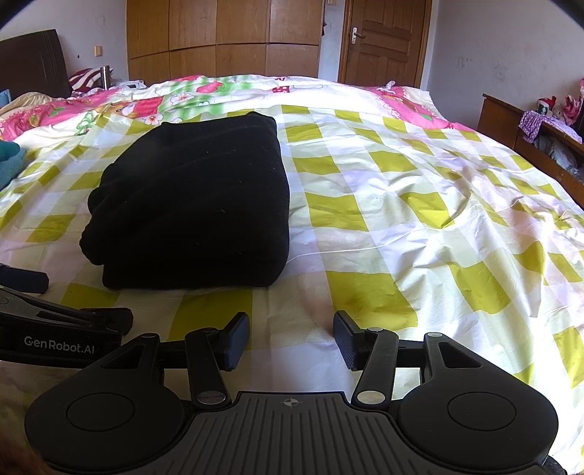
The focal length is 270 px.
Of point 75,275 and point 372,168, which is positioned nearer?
point 75,275

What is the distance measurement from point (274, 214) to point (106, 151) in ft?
1.35

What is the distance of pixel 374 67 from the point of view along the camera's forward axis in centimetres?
222.6

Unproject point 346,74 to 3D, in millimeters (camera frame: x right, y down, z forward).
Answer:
(540, -1798, 2293)

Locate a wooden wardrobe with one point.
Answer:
[222, 41]

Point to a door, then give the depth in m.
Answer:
(382,41), 2.018 m

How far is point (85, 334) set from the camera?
0.10m

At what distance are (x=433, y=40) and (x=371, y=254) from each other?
10.331ft

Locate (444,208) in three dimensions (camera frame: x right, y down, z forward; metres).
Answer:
(0.172, -0.050, 0.273)

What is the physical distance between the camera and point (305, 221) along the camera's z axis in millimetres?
245

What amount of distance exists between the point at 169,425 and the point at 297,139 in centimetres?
41.7

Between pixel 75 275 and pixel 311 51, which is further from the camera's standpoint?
pixel 311 51

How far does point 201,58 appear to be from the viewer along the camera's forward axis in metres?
1.72

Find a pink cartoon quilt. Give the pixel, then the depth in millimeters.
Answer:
[146,106], 539 millimeters

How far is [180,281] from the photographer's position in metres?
0.19

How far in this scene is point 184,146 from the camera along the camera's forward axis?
0.25 metres

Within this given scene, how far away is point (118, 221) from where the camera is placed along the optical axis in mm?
154

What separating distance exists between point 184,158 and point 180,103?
0.44 meters

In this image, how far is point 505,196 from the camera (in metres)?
0.33

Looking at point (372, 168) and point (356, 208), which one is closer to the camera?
point (356, 208)
